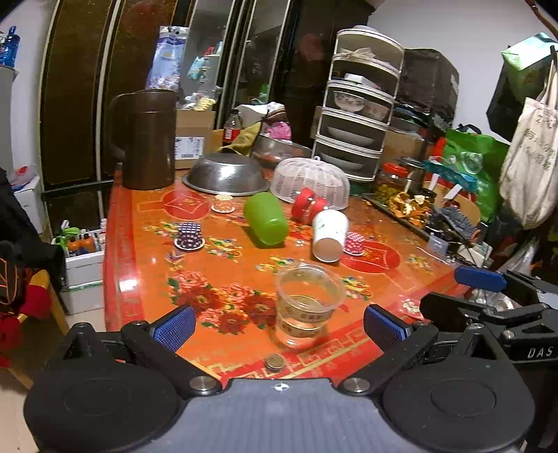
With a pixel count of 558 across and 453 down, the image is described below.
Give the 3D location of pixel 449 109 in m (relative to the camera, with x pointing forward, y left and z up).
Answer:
(0.949, -0.846, 0.681)

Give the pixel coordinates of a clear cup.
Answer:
[307,305]

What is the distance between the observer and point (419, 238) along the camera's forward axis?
619mm

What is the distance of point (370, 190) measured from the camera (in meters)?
0.827

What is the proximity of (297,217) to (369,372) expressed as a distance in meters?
0.499

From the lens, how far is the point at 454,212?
0.610 meters

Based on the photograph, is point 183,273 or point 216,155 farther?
point 216,155

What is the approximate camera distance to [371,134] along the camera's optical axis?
0.743 metres

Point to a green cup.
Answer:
(265, 218)

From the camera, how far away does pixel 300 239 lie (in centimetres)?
49.6

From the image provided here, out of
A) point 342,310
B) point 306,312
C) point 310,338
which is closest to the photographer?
point 306,312

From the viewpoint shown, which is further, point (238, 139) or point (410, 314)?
point (238, 139)

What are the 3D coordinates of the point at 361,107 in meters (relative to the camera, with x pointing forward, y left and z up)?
(0.685, -0.252, 0.425)

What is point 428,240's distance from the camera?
0.607 meters

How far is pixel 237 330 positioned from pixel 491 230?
3.104 feet

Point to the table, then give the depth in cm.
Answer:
[139, 264], 34.4 cm

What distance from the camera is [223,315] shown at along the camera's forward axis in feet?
0.986

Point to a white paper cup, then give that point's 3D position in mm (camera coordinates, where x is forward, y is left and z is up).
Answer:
(329,235), at (413, -81, 18)

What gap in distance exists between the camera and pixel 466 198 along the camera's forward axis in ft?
2.851

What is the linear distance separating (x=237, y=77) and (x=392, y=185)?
949 mm

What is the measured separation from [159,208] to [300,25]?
1333 mm
